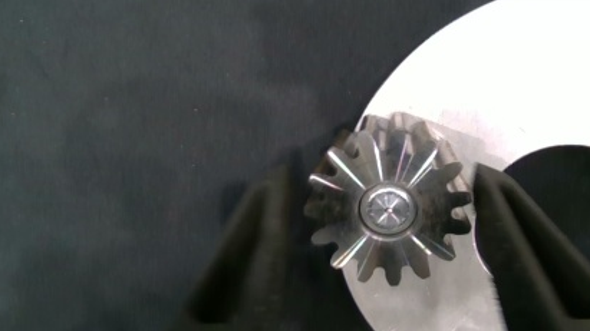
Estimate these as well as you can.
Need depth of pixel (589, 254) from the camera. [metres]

0.14 metres.

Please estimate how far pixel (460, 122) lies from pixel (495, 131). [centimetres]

1 centimetre.

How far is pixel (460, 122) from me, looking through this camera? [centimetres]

13 centimetres.

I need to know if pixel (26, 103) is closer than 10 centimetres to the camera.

No.

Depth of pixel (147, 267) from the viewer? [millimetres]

174 millimetres.

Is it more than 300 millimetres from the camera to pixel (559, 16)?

No.

